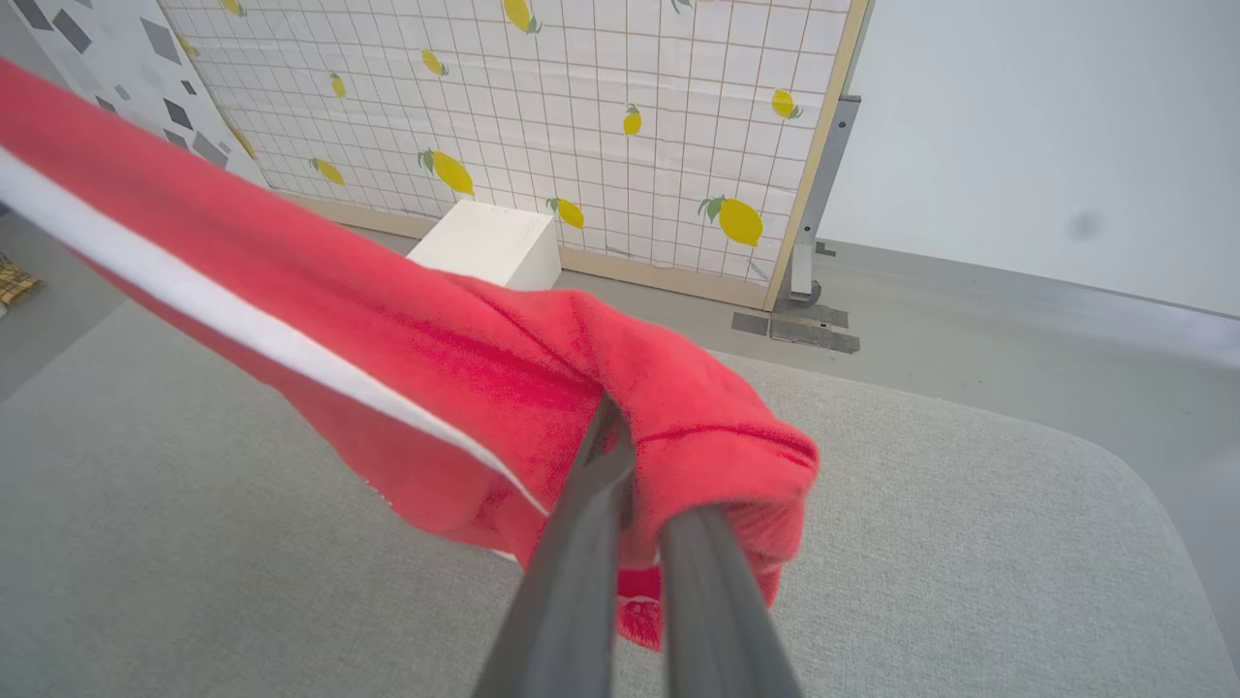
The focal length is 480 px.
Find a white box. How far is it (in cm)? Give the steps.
Pixel: (488, 243)
Edges: (427, 233), (558, 257)
Size in pixels = sqrt((558 - 427)^2 + (257 - 233)^2) = 133 px
Actual size ≈ 26.2 cm
Distance = focal length * actual size / size in pixels = 480 * 26.2 / 133 = 94.6 cm
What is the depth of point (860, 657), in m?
0.293
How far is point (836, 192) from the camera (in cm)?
94.4
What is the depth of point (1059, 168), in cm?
79.1
